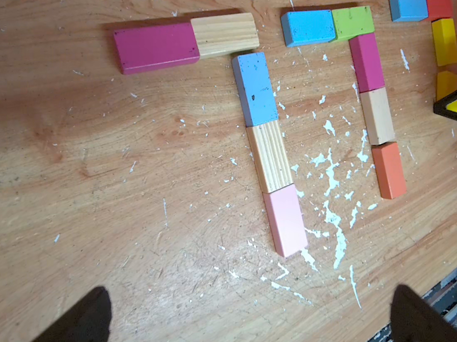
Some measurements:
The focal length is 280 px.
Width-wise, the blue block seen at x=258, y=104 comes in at thirty-one millimetres.
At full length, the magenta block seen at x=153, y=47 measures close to fifty-nine millimetres.
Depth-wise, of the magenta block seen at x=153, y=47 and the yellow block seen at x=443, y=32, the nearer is the magenta block.
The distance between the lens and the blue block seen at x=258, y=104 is two hundred fifty-four millimetres.
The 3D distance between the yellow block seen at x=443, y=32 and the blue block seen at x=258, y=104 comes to three hundred twenty-one millimetres.
